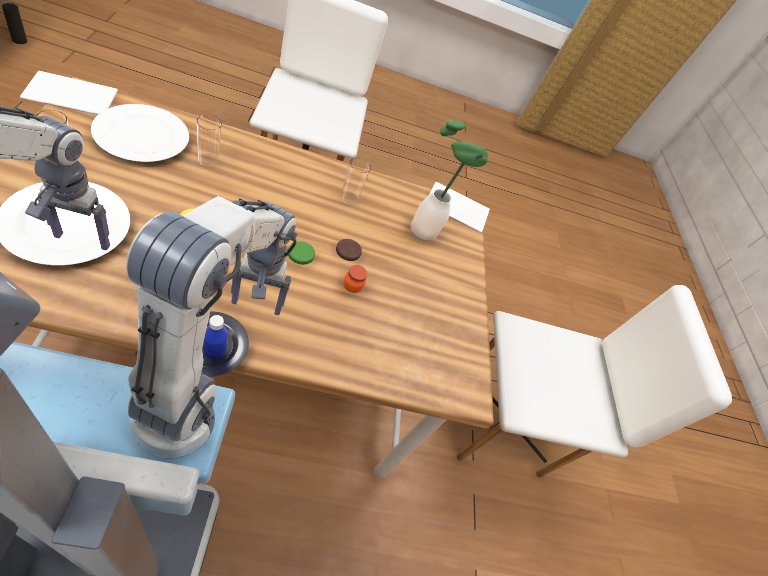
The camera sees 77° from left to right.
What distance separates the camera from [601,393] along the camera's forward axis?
1744 mm

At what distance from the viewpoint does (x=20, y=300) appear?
0.428 metres

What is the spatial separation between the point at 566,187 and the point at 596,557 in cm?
237.2

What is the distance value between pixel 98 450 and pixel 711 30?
3.868 meters

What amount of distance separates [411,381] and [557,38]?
115.55 inches

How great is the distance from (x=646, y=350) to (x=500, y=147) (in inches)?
85.76

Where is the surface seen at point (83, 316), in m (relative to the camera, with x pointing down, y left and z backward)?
(0.063, 0.666, -1.060)

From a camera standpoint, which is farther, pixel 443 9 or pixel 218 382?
pixel 443 9

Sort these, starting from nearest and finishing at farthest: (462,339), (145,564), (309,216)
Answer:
(145,564), (462,339), (309,216)

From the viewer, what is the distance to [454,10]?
3.252 m

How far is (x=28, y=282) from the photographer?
42.03 inches

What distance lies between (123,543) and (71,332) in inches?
20.42

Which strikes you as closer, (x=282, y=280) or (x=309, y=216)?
(x=282, y=280)

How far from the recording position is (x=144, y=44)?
9.476ft

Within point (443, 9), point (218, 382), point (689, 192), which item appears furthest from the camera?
point (689, 192)

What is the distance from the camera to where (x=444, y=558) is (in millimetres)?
1699

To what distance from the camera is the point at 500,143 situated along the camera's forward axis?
3.466 m

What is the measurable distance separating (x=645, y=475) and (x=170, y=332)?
89.90 inches

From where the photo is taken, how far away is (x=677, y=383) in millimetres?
1471

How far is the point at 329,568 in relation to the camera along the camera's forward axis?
61.95 inches

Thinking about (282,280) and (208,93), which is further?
(208,93)

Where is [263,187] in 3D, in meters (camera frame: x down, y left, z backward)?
(-0.306, 0.367, -1.457)

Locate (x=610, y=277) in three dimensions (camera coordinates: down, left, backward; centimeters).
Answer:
(-6.4, -138.9, -293.6)
